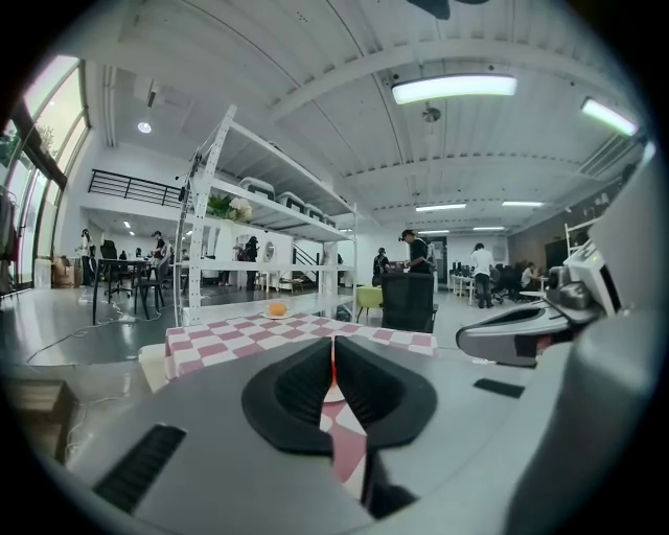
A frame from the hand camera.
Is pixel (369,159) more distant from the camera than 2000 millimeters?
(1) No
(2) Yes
(2) Yes
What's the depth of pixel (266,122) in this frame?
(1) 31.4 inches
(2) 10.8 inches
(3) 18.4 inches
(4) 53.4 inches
(4) 53.4 inches
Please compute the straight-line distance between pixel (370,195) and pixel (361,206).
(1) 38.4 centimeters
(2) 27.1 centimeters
(1) 38.4 centimeters
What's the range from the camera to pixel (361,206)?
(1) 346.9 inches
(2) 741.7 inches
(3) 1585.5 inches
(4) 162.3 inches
(4) 162.3 inches
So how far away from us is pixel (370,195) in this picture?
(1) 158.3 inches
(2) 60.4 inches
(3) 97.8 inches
(1) 158.3 inches
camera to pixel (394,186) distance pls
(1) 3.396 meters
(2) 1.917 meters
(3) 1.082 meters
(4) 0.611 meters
(1) 3.396 meters
